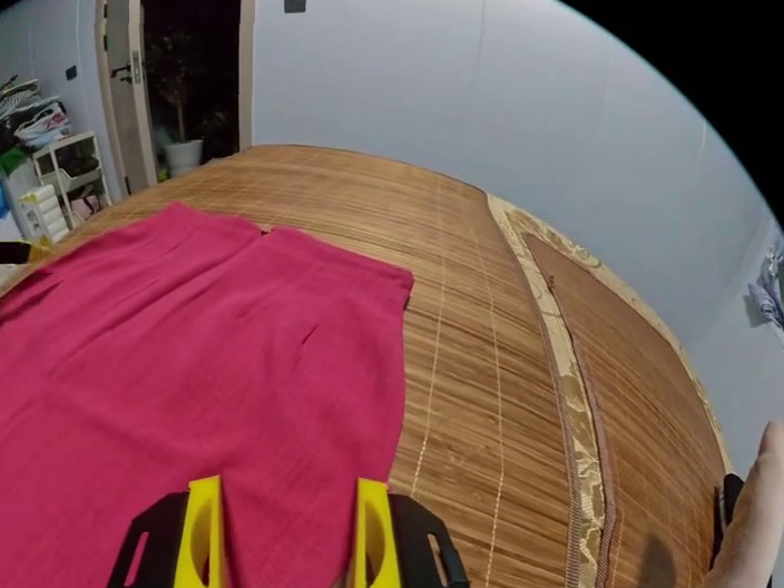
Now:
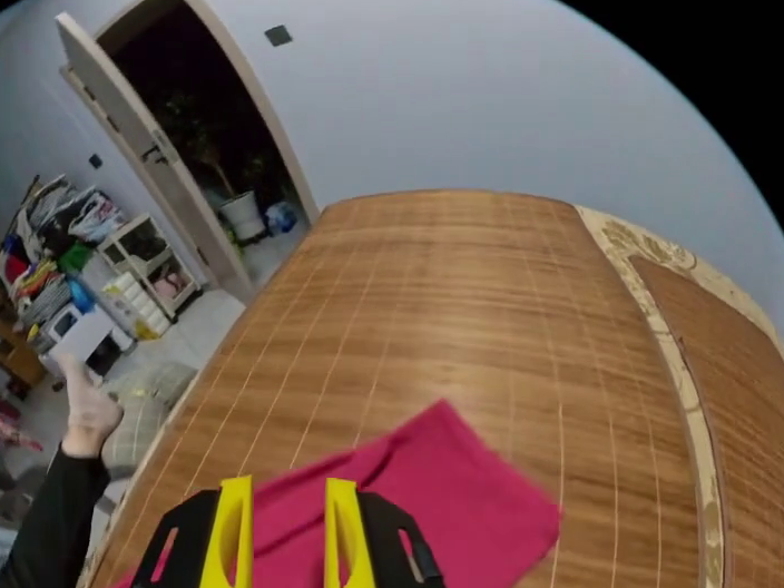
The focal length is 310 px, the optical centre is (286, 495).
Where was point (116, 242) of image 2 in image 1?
[52, 152]
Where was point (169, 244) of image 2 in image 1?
[101, 166]
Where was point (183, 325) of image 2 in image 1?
hidden
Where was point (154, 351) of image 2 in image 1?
hidden
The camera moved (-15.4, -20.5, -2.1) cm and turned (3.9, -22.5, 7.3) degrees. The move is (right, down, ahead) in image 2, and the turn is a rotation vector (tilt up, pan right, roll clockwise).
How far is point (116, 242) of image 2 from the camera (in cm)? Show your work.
In image 1: (52, 152)
Lens distortion: too large to triangulate
Depth by eye ≈ 179.1 cm
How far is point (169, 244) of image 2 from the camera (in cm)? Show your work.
In image 1: (101, 166)
Lens distortion: too large to triangulate
Depth by eye ≈ 210.4 cm
